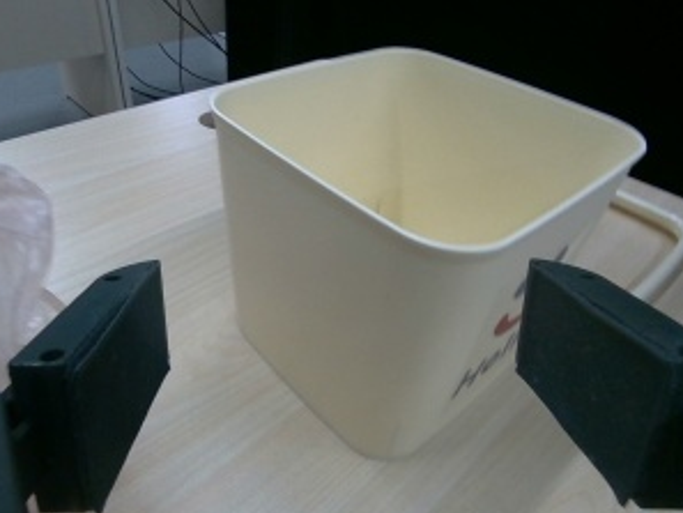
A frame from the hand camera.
Hey, which is nearer the camera, the surface at (x=359, y=454) or the surface at (x=479, y=311)? -> the surface at (x=479, y=311)
quick check: the surface at (x=118, y=14) or the surface at (x=380, y=385) closer to cam? -> the surface at (x=380, y=385)
Can you tell if the surface at (x=261, y=491) is closer to the camera than the surface at (x=240, y=279)? -> yes
In this picture, how far from the camera is the surface at (x=428, y=288)? Report lengths in centimeters. -> 17.2cm
